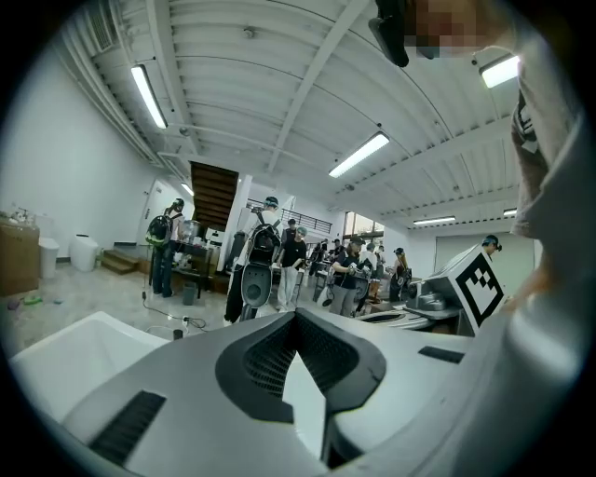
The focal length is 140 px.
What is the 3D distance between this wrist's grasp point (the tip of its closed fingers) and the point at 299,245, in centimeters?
247.1

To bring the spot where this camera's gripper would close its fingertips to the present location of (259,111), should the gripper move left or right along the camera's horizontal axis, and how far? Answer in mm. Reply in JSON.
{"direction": "left", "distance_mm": 550}

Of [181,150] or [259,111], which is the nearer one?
[259,111]

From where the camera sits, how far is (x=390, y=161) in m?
1.998

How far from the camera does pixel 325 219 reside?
204.55 inches

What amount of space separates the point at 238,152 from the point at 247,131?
0.663 m

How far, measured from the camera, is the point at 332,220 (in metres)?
5.263

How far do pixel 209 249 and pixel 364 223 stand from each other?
5.235 m

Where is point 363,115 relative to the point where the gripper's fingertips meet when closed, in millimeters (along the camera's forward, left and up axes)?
(1225, -821, 1602)

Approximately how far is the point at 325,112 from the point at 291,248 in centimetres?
219.0

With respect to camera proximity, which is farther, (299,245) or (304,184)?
(304,184)

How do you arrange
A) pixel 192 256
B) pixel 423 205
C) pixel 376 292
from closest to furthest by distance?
1. pixel 192 256
2. pixel 423 205
3. pixel 376 292

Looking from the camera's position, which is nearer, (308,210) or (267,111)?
(267,111)

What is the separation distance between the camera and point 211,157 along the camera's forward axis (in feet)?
8.236

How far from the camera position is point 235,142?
88.42 inches

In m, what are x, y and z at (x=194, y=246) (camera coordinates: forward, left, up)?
(2.002, 1.696, -0.140)

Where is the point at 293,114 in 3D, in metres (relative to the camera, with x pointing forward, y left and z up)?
(1.403, 0.048, 1.529)

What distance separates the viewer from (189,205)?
4.651 metres

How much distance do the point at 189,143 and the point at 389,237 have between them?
7032 mm

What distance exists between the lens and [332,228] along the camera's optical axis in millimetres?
5239

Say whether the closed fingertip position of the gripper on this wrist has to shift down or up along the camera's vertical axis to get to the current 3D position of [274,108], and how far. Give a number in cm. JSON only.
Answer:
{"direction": "up", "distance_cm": 181.3}

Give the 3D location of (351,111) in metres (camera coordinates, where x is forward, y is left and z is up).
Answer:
(1.333, -0.670, 1.578)

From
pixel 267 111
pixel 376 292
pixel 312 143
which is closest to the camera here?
pixel 267 111

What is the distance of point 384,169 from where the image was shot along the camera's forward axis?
2.242m

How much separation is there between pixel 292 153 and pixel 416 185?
2659 millimetres

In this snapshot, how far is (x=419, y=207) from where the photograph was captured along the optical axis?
10.299 feet

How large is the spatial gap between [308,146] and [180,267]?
10.610 feet
